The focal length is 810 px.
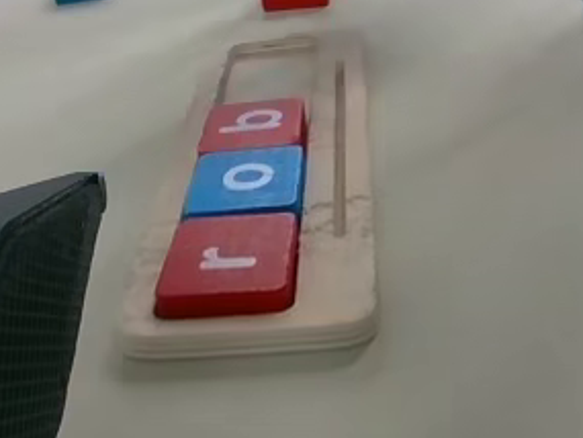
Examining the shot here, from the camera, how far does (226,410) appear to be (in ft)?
0.58

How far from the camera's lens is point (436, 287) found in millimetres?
199

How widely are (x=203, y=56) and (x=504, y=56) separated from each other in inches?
4.91

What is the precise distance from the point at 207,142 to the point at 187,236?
4.8 centimetres

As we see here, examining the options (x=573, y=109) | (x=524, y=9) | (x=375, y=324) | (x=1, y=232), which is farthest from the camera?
(x=524, y=9)

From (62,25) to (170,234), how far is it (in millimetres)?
216

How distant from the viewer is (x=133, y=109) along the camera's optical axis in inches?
11.98

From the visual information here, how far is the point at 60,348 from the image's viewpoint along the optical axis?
8.8 centimetres

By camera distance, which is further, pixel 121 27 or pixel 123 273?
pixel 121 27

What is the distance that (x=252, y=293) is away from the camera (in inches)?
7.34

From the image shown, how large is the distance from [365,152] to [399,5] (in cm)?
14.0

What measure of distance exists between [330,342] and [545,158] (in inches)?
3.84

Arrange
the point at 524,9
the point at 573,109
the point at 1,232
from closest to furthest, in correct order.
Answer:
the point at 1,232 → the point at 573,109 → the point at 524,9

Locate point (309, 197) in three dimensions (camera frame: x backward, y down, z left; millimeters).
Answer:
(-221, -6, -5)

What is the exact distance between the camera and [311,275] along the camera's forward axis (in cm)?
19.5

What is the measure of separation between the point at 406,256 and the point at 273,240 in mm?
36

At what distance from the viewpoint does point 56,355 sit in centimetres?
8.7

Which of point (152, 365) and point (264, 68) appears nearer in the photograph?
point (152, 365)

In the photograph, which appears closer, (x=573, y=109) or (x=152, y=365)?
(x=152, y=365)

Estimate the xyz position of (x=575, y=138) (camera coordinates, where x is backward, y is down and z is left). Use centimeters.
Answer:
(-24.5, -2.5, -8.8)

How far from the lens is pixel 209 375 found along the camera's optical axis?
185 millimetres

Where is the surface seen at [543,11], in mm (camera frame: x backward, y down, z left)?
(-323, -86, -104)

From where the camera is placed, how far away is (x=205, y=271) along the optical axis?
19.4 cm
